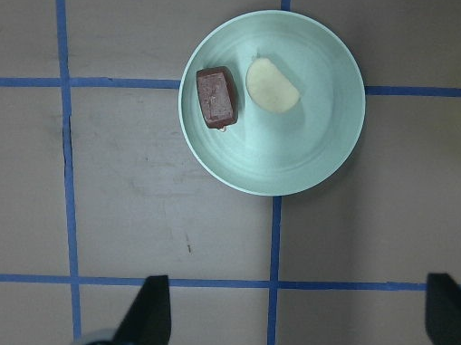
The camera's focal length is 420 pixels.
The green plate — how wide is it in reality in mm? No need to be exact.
approx. 198 millimeters
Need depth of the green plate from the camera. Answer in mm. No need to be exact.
approx. 479 millimeters
